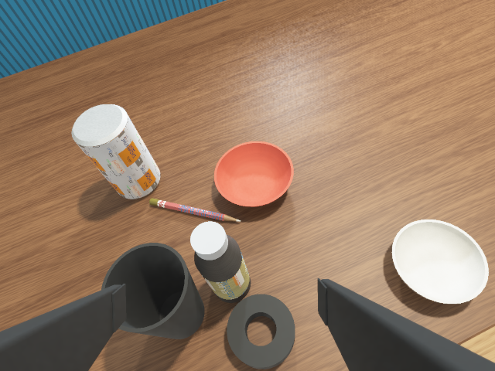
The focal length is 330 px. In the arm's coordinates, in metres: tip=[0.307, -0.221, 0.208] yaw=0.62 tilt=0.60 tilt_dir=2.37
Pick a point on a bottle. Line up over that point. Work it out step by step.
Bottle: pixel (220, 262)
Spot straight below the gripper: (258, 351)
Gap right in the picture ≈ -0.022 m
Gap up in the picture ≈ 0.060 m
Picture right, in the arm's axes = (cos(yaw), sin(yaw)) = (cos(0.62), sin(0.62)) = (0.814, 0.581)
Picture up, in the arm's axes = (-sin(yaw), cos(yaw)) = (-0.581, 0.814)
Move = gap right * picture right + gap up * picture up = -0.022 * (0.814, 0.581) + 0.060 * (-0.581, 0.814) = (-0.053, 0.036) m
Goal = tip + move = (0.307, -0.221) + (-0.053, 0.036) = (0.254, -0.185) m
Distance to move = sqrt((-0.053)^2 + 0.036^2) = 0.064 m
Lined up before moving (within 0.02 m)? 0.064 >= 0.02, so no
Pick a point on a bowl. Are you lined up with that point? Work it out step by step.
Bowl: pixel (440, 261)
Spot straight below the gripper: (258, 351)
Gap right in the picture ≈ 0.204 m
Gap up in the picture ≈ 0.081 m
Picture right, in the arm's axes = (cos(yaw), sin(yaw)) = (cos(0.62), sin(0.62)) = (0.814, 0.581)
Picture up, in the arm's axes = (-sin(yaw), cos(yaw)) = (-0.581, 0.814)
Move = gap right * picture right + gap up * picture up = 0.204 * (0.814, 0.581) + 0.081 * (-0.581, 0.814) = (0.119, 0.184) m
Goal = tip + move = (0.307, -0.221) + (0.119, 0.184) = (0.426, -0.037) m
Distance to move = sqrt(0.119^2 + 0.184^2) = 0.219 m
Lined up (within 0.02 m)? 0.219 >= 0.02, so no
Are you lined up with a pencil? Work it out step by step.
Pencil: pixel (192, 210)
Spot straight below the gripper: (258, 351)
Gap right in the picture ≈ -0.079 m
Gap up in the picture ≈ 0.171 m
Picture right, in the arm's axes = (cos(yaw), sin(yaw)) = (cos(0.62), sin(0.62)) = (0.814, 0.581)
Picture up, in the arm's axes = (-sin(yaw), cos(yaw)) = (-0.581, 0.814)
Move = gap right * picture right + gap up * picture up = -0.079 * (0.814, 0.581) + 0.171 * (-0.581, 0.814) = (-0.164, 0.093) m
Goal = tip + move = (0.307, -0.221) + (-0.164, 0.093) = (0.143, -0.128) m
Distance to move = sqrt((-0.164)^2 + 0.093^2) = 0.189 m
Lined up (within 0.02 m)? 0.189 >= 0.02, so no
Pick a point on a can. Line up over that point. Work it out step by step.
Can: pixel (117, 150)
Spot straight below the gripper: (258, 351)
Gap right in the picture ≈ -0.145 m
Gap up in the picture ≈ 0.206 m
Picture right, in the arm's axes = (cos(yaw), sin(yaw)) = (cos(0.62), sin(0.62)) = (0.814, 0.581)
Picture up, in the arm's axes = (-sin(yaw), cos(yaw)) = (-0.581, 0.814)
Move = gap right * picture right + gap up * picture up = -0.145 * (0.814, 0.581) + 0.206 * (-0.581, 0.814) = (-0.238, 0.083) m
Goal = tip + move = (0.307, -0.221) + (-0.238, 0.083) = (0.069, -0.138) m
Distance to move = sqrt((-0.238)^2 + 0.083^2) = 0.252 m
Lined up before moving (within 0.02 m)? 0.252 >= 0.02, so no
